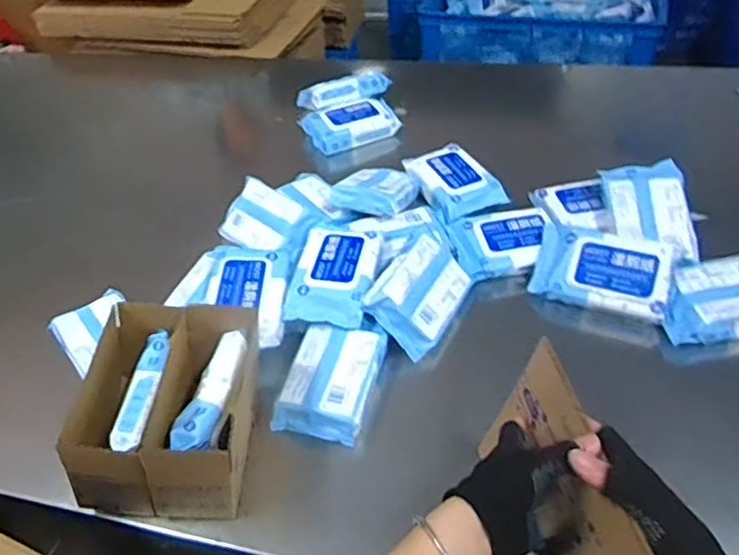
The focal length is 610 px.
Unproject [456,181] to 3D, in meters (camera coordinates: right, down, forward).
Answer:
(0.142, -0.159, 1.028)

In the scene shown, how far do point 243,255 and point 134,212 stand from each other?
1.014 meters

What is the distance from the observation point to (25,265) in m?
1.589

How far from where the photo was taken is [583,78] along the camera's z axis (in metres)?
1.881

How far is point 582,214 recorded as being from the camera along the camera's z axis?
0.962 meters

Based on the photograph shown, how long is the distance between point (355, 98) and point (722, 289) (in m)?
0.715

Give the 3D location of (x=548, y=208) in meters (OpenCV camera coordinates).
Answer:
(0.275, -0.106, 0.970)

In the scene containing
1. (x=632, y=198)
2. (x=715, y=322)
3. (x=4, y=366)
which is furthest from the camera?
(x=4, y=366)

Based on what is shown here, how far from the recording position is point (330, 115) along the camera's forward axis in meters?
1.188

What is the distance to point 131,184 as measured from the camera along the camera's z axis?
1.696 meters

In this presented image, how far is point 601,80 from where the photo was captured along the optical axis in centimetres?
180.6

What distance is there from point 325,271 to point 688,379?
0.491 m

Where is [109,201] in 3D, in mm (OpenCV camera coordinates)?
(-736, -216, 1684)

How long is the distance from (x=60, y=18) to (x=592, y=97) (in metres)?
1.523

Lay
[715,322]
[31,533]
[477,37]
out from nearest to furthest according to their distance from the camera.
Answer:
[715,322]
[31,533]
[477,37]

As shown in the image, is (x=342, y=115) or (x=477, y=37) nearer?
(x=342, y=115)

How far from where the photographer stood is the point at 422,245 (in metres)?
0.853

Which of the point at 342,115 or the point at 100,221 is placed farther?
the point at 100,221

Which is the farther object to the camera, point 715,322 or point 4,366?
point 4,366

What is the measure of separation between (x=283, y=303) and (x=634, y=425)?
1.561 feet

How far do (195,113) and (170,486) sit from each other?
228.4 cm

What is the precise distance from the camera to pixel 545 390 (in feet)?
1.855

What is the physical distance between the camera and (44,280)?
5.319 ft
